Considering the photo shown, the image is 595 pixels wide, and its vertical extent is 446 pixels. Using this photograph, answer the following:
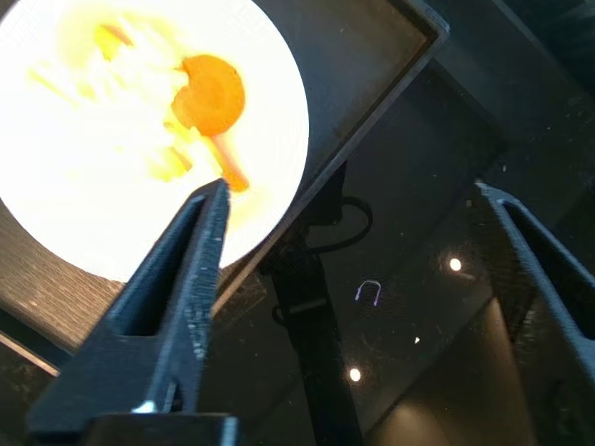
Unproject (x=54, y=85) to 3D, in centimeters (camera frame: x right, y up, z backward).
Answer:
(-9.7, 5.5, -18.6)

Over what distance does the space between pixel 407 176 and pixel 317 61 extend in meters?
0.07

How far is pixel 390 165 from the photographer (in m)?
0.23

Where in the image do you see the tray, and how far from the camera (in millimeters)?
[371, 83], 215 millimeters

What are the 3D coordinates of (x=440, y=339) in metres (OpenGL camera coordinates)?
(0.077, -0.062, -0.243)

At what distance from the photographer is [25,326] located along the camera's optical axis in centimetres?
22.6

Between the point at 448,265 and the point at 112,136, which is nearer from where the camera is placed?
the point at 112,136

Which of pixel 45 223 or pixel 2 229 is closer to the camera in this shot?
pixel 45 223

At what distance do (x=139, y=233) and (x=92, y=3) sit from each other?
9.2 centimetres

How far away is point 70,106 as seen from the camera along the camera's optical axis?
18.9cm

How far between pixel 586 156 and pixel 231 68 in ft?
0.61

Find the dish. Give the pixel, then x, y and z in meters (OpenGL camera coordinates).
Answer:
[141, 111], at (-0.064, 0.046, -0.191)

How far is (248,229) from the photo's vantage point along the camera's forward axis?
0.615ft

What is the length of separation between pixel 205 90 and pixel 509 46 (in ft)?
0.49

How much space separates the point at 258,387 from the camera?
24.2 cm

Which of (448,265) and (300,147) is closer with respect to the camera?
(300,147)

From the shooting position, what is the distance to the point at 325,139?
0.712 feet

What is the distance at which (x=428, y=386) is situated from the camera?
0.812 ft

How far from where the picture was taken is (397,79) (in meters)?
0.21
